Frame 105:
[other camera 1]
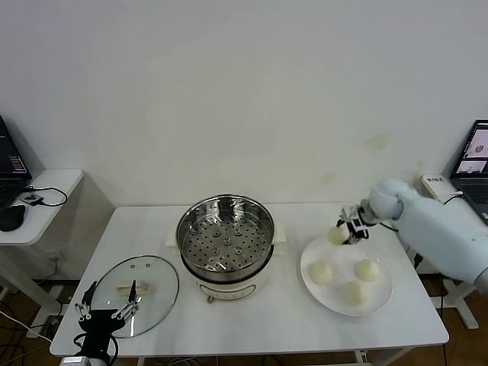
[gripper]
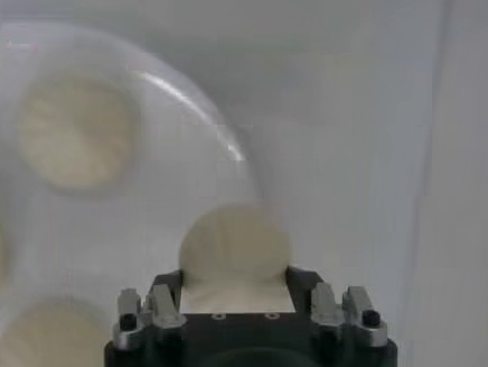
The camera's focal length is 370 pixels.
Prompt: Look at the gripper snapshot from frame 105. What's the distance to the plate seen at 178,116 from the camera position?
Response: 29.0 cm.

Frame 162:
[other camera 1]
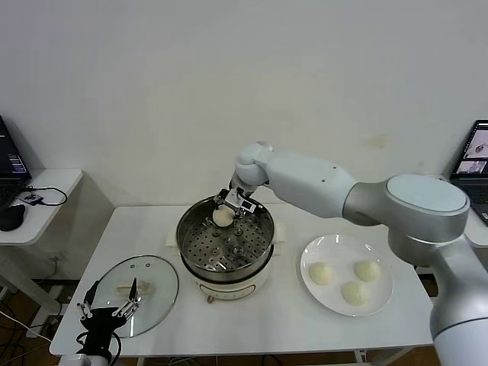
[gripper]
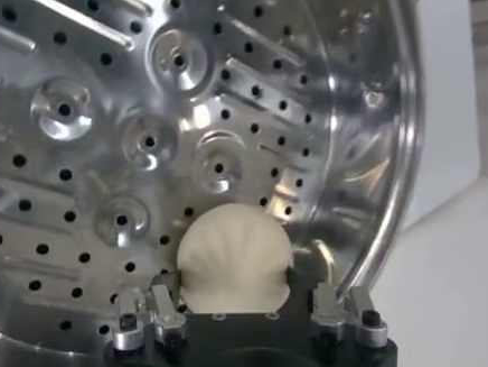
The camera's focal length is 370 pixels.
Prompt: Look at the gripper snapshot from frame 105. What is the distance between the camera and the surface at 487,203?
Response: 46.1 cm.

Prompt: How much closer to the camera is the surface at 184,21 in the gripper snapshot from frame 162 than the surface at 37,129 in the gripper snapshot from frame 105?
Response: 3.9 cm.

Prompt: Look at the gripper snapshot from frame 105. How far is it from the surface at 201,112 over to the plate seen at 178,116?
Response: 1.8 cm.

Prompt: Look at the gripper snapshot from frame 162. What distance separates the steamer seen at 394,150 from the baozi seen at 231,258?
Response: 12.4 cm.

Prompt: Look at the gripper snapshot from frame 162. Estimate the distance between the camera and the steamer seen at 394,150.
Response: 23.9 cm.

